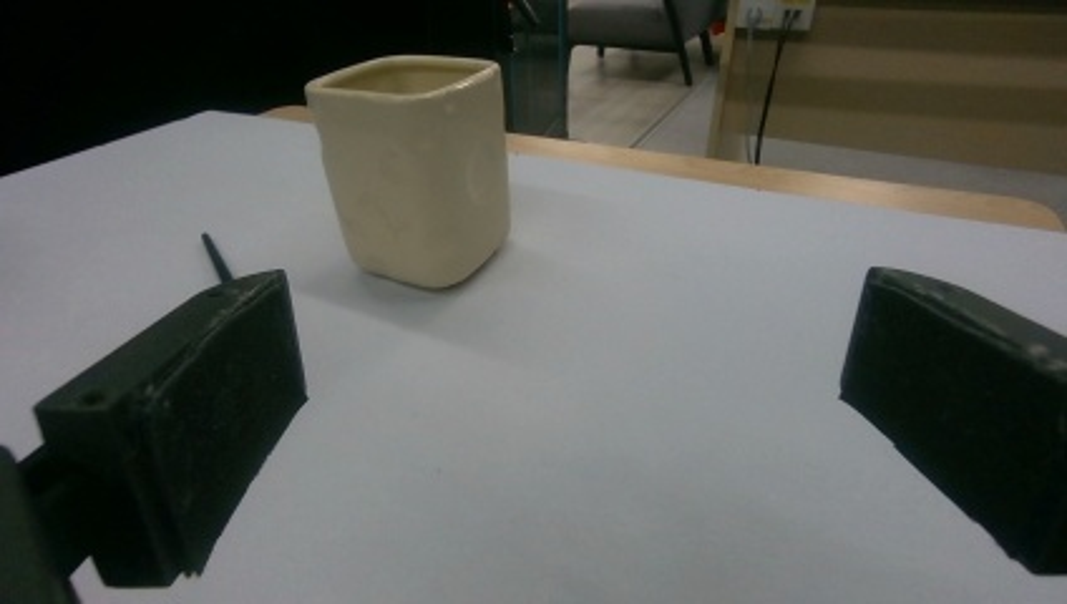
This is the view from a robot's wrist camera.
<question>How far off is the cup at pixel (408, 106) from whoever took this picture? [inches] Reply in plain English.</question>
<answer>The cup at pixel (408, 106) lies at roughly 9.7 inches from the camera.</answer>
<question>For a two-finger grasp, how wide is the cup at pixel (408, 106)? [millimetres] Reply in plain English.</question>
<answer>The span of the cup at pixel (408, 106) from edge to edge is 96 millimetres.</answer>
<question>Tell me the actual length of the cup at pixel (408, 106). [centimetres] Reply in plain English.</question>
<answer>Based on the photo, the length of the cup at pixel (408, 106) is estimated at 13.7 centimetres.</answer>
